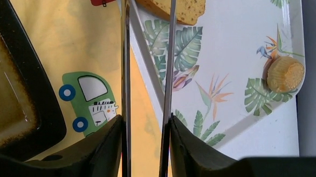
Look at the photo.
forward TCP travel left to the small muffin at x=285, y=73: 17 centimeters.
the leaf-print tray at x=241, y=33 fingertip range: 26 centimeters.
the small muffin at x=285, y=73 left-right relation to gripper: Right.
